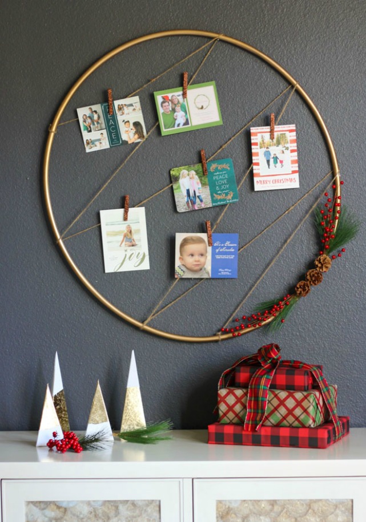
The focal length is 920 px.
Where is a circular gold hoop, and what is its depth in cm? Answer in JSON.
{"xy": [70, 96], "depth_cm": 259.7}
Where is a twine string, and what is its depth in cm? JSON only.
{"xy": [209, 158], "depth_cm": 260.7}
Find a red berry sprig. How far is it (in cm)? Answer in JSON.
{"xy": [258, 318], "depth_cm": 258.9}
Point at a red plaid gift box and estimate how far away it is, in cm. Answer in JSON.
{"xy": [277, 435], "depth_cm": 234.4}
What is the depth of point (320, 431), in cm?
232.1
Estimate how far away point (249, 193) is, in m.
2.610
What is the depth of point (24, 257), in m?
2.619
